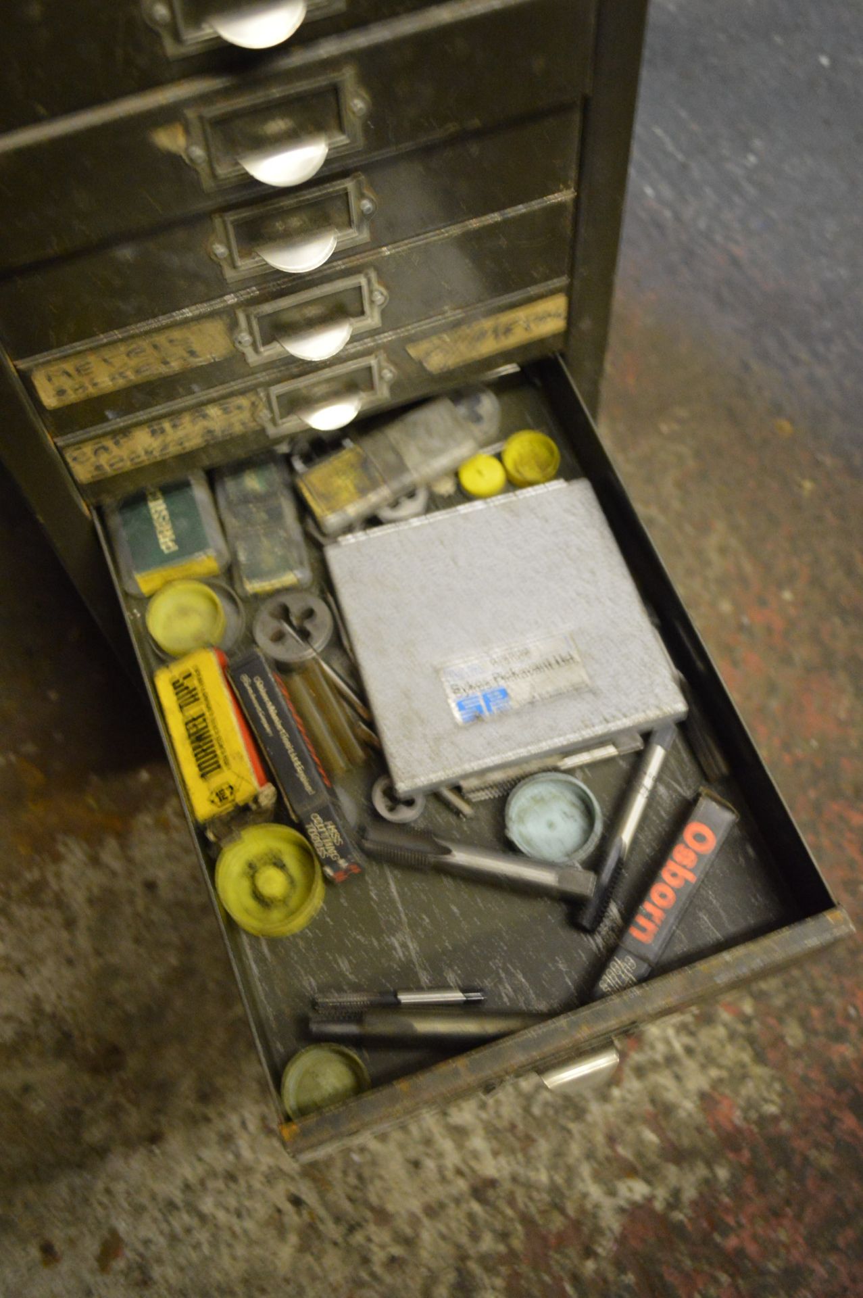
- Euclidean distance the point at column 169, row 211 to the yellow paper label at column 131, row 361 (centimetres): 9
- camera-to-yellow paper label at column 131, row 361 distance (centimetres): 81
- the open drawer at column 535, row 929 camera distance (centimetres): 83
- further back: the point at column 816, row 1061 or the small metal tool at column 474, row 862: point at column 816, row 1061
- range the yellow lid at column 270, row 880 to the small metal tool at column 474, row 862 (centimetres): 10
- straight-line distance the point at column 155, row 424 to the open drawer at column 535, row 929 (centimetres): 33
